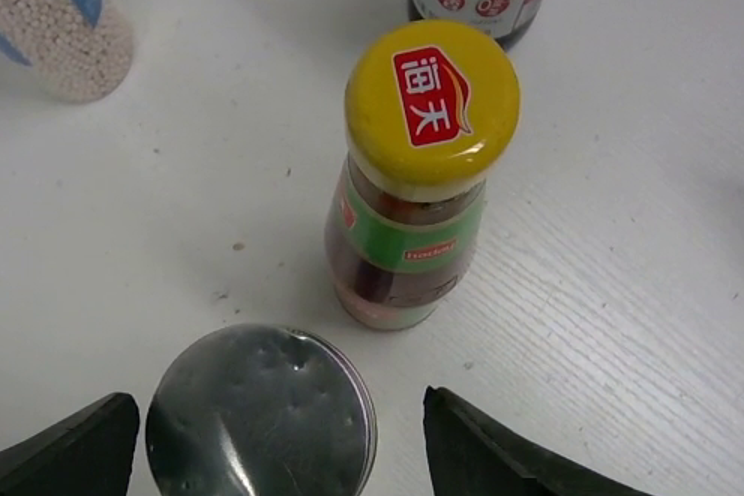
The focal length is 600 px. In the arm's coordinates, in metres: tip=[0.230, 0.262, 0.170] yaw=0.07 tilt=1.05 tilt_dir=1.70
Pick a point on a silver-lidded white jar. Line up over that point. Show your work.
Silver-lidded white jar: at (261, 436)
Spot straight below the gripper: (279, 403)
Offset right in the image ≈ -0.003 m
Offset up in the image ≈ -0.009 m
Image right, in the arm's axes = (cos(yaw), sin(yaw)) = (cos(0.07), sin(0.07)) = (0.998, 0.070)
Image up, in the arm's axes = (-sin(yaw), cos(yaw)) = (-0.070, 0.998)
Move = offset right * image right + offset up * image up = -0.003 * (0.998, 0.070) + (-0.009) * (-0.070, 0.998) = (-0.002, -0.009) m
Goal = tip + move = (0.230, 0.262) + (-0.002, -0.009) = (0.228, 0.253) m
Length of the move = sqrt((-0.002)^2 + (-0.009)^2) = 0.009 m
Lined up before moving (within 0.02 m)? 0.009 < 0.02, so yes
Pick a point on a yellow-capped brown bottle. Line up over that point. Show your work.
Yellow-capped brown bottle: at (429, 173)
Spot straight below the gripper: (279, 403)
Offset right in the image ≈ 0.035 m
Offset up in the image ≈ 0.039 m
Image right, in the arm's axes = (cos(yaw), sin(yaw)) = (cos(0.07), sin(0.07)) = (0.998, 0.070)
Image up, in the arm's axes = (-sin(yaw), cos(yaw)) = (-0.070, 0.998)
Move = offset right * image right + offset up * image up = 0.035 * (0.998, 0.070) + 0.039 * (-0.070, 0.998) = (0.032, 0.041) m
Goal = tip + move = (0.230, 0.262) + (0.032, 0.041) = (0.262, 0.303) m
Length of the move = sqrt(0.032^2 + 0.041^2) = 0.052 m
Lined up before moving (within 0.02 m)? 0.052 >= 0.02, so no
